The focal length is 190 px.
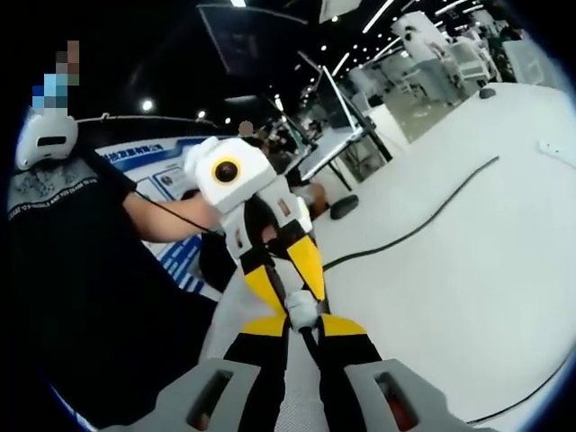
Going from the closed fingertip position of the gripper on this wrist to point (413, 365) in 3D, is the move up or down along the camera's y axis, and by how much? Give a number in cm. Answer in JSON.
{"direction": "down", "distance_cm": 10.5}

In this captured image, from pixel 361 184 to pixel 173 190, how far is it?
1.891 meters

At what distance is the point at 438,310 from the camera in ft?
0.573

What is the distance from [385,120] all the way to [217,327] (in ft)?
6.929

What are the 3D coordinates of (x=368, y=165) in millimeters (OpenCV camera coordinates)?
(1026, -843, 2501)

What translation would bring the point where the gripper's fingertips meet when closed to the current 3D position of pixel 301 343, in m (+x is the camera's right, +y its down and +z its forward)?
(0.004, 0.134, 0.144)

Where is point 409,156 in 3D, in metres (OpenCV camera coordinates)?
(0.363, -0.218, 0.505)

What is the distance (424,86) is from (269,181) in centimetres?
440.7

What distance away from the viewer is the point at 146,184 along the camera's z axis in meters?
1.365

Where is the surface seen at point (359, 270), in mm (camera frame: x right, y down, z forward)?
(120, 88, 343)

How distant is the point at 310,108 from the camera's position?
4.185 metres

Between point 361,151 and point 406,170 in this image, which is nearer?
point 406,170

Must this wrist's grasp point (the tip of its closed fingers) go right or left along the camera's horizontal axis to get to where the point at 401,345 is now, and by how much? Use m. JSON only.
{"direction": "right", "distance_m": 0.130}

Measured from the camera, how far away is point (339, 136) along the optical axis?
2.183 feet

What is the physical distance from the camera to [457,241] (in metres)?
0.217

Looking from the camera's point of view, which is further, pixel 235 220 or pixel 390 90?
pixel 390 90

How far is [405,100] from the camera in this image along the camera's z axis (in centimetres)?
360.6

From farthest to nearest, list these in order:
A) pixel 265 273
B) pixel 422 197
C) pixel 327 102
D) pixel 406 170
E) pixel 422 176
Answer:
pixel 327 102, pixel 406 170, pixel 422 176, pixel 422 197, pixel 265 273

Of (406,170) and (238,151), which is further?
(406,170)

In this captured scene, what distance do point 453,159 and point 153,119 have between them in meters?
3.001

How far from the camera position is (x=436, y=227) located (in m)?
0.270

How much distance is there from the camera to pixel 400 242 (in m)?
0.315

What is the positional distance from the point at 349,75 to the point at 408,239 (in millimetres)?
5385

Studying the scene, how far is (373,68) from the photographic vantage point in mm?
3460

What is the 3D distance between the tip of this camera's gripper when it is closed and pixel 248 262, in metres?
0.066

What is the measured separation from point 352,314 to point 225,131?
168.18 inches

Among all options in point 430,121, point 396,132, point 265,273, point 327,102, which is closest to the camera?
point 265,273
